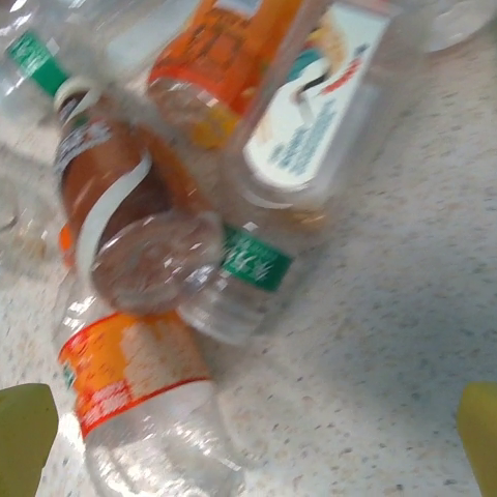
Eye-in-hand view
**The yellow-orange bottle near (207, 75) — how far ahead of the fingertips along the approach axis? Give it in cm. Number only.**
13.5

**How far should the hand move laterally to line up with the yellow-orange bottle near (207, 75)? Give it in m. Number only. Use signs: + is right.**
-0.021

